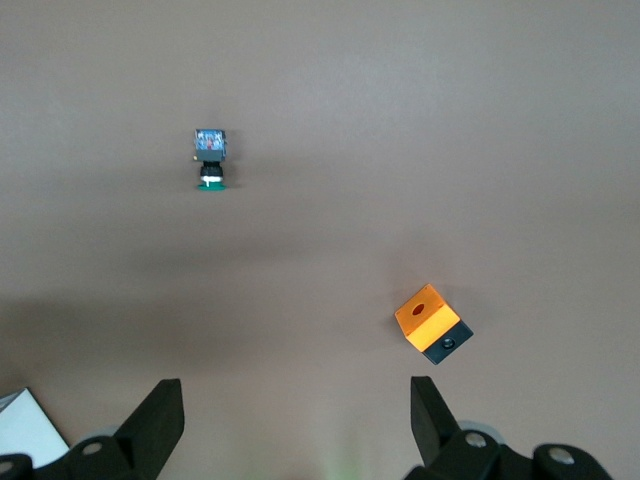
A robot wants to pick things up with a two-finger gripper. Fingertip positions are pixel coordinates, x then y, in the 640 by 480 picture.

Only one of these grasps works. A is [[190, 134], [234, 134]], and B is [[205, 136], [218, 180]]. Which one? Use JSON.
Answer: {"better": "A", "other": "too_narrow"}

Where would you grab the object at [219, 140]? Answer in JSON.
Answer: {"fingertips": [[189, 158], [234, 160]]}

